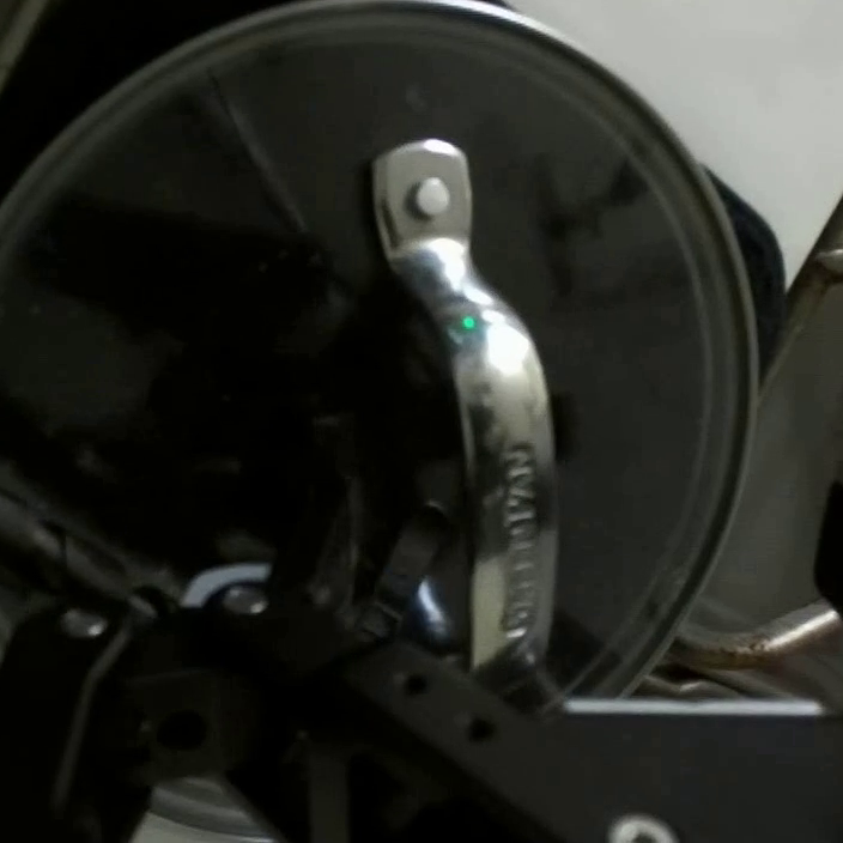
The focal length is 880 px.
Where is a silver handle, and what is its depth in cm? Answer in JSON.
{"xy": [419, 170], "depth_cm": 14.5}
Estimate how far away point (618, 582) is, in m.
0.210
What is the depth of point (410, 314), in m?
0.169
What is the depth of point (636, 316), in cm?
19.0
